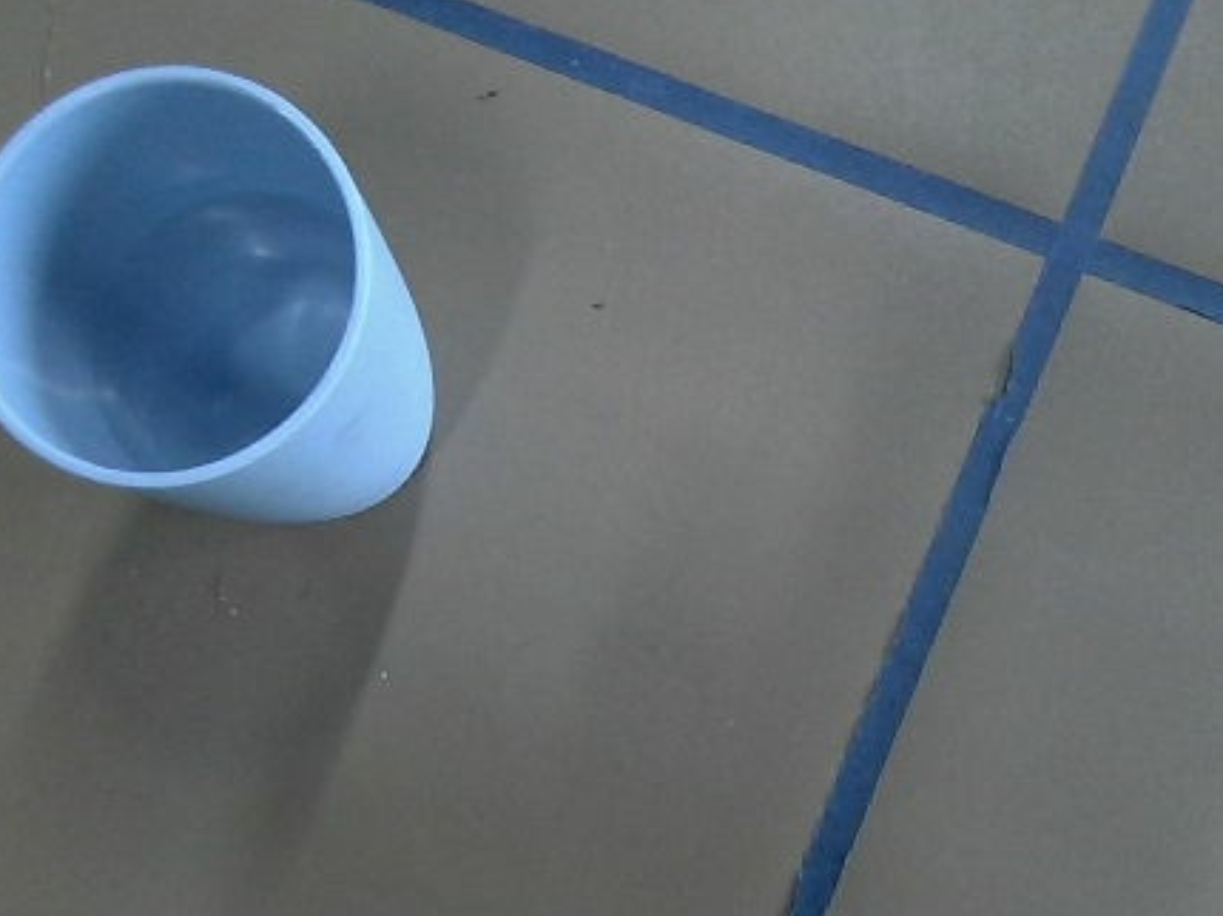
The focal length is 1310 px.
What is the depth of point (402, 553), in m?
0.341
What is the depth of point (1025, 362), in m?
0.339
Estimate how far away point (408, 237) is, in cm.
34.8
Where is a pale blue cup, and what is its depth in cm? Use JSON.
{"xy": [180, 297], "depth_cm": 31.0}
